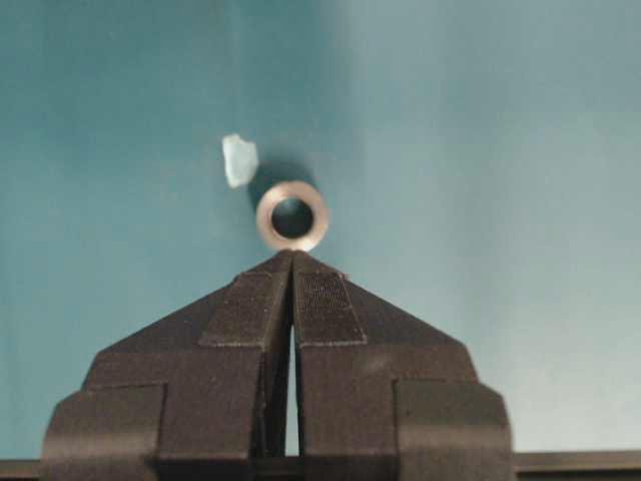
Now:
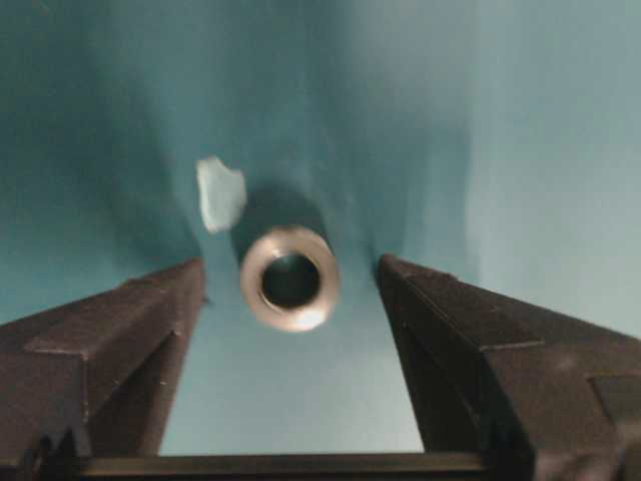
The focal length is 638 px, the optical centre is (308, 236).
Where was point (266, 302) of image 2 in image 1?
[275, 233]
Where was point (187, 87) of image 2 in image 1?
[214, 85]
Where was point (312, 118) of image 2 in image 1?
[303, 103]
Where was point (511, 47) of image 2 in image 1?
[443, 46]
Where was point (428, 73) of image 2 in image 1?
[384, 67]
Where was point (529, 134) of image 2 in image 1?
[460, 108]
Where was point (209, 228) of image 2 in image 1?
[232, 185]
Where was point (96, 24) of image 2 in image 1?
[148, 43]
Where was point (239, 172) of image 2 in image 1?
[253, 144]
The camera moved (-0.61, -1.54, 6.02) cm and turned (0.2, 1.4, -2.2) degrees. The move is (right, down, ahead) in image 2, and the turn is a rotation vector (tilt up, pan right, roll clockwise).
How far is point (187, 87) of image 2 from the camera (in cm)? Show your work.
In image 1: (214, 85)
Lens distortion: small
Corrected for the turn = (214, 85) rotated by (-0.2, -1.4, 2.2) degrees = (204, 83)
Disparity in x = 204 - 187 = 17 px
Pixels from centre = 204 - 308 = -104 px
Depth = (focal length · move right - pixels from centre · move ahead) / disparity = (638 · (-0.61) - (-104) · 6.02) / 17 = (-389.18 - (-626.08)) / 17 = 236.9 / 17 = 13.9 cm
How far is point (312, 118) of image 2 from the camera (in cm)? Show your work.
In image 1: (303, 103)
Lens distortion: small
Corrected for the turn = (303, 103) rotated by (-0.2, -1.4, 2.2) degrees = (292, 105)
Disparity in x = 292 - 312 = -20 px
Pixels from centre = 292 - 308 = -16 px
Depth = (focal length · move right - pixels from centre · move ahead) / disparity = (638 · (-0.61) - (-16) · 6.02) / (-20) = (-389.18 - (-96.32)) / (-20) = -292.86 / (-20) = 14.6 cm
